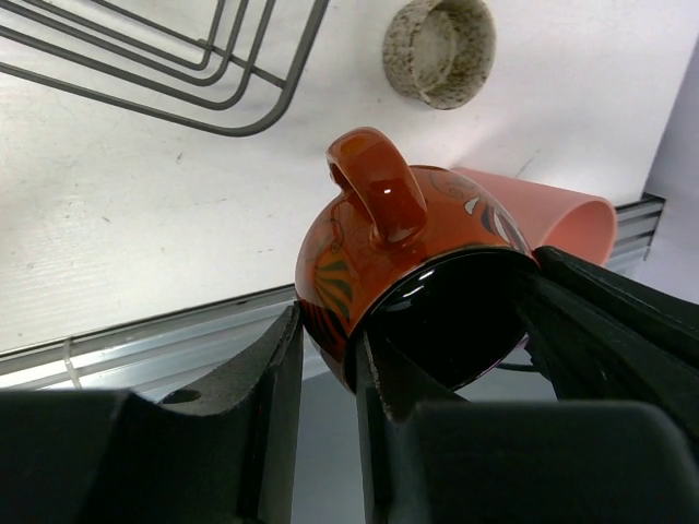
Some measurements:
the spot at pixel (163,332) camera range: 12.2 in.
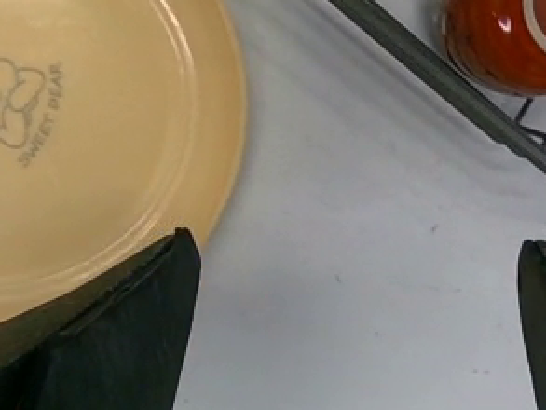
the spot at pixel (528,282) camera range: 5.3 in.
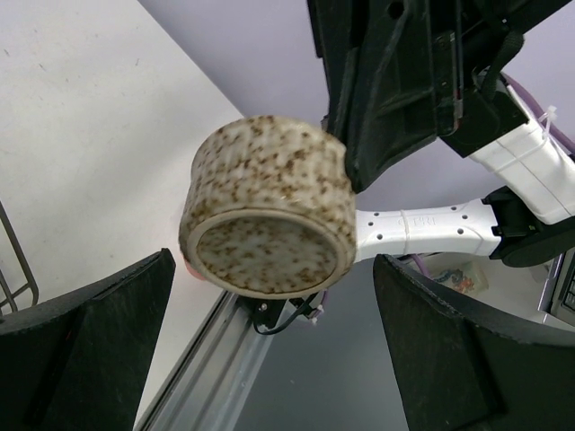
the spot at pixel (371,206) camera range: 31.7 in.
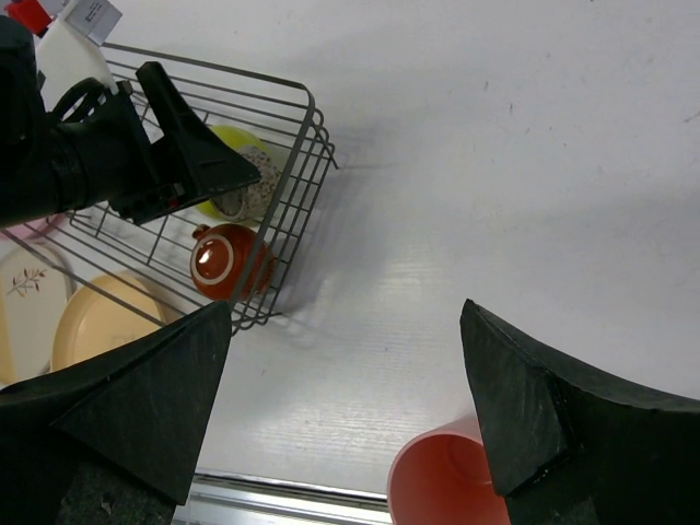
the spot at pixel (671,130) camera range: 14.5 in.
